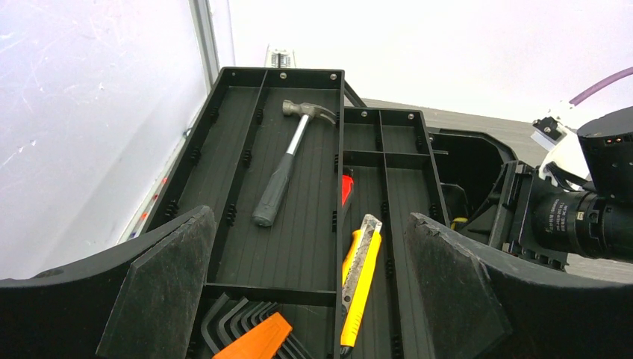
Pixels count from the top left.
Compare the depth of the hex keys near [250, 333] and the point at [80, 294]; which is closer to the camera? It's the point at [80, 294].
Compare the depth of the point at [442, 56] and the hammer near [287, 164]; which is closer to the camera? It's the hammer near [287, 164].
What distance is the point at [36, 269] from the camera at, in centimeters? 36.7 cm or so.
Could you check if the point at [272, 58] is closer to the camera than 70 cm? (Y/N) Y.
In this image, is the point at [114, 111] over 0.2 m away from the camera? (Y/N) Y.
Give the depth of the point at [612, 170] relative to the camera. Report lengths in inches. 8.6 in, roughly.
